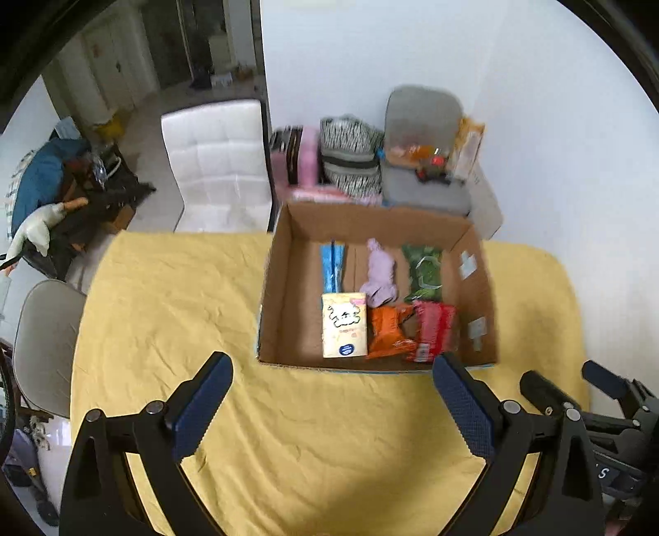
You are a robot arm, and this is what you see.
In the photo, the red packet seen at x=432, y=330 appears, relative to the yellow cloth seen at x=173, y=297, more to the right.
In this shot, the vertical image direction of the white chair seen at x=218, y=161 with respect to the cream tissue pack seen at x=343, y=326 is up.
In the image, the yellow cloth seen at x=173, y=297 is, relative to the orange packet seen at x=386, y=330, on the left.
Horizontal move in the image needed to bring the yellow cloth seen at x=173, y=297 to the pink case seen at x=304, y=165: right.
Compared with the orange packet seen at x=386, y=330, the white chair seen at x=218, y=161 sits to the left in the photo.
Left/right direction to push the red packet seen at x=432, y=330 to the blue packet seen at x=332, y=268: left.
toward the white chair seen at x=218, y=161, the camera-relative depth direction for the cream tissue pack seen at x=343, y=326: farther
